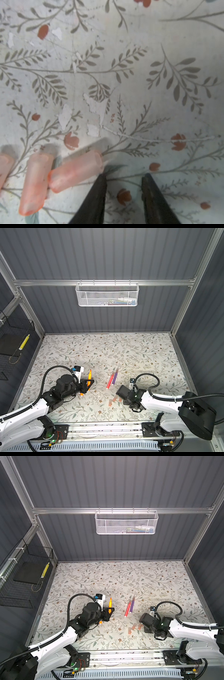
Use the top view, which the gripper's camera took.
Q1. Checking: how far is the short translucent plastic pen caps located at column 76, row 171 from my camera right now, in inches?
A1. Around 3.6in

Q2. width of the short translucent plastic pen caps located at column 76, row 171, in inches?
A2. Around 0.7in

